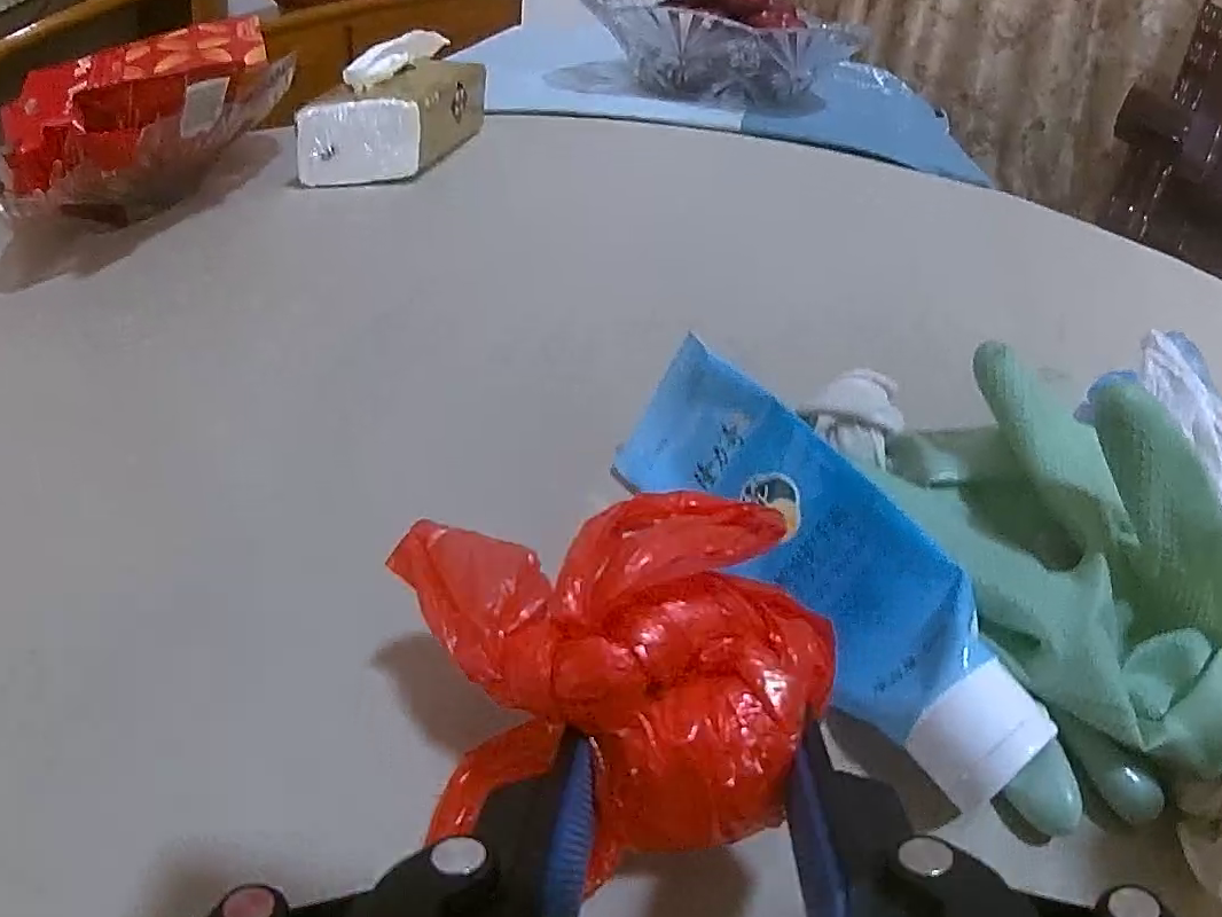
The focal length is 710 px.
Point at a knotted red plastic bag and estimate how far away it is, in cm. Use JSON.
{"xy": [676, 674], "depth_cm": 10.8}
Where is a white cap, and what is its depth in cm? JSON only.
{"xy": [984, 733], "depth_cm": 13.0}
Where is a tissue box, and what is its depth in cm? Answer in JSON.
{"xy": [389, 119], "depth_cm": 32.0}
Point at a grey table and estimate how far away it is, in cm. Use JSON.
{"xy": [227, 446], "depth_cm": 19.8}
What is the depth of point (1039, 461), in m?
0.155
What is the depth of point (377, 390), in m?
0.222
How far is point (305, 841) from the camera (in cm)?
12.5
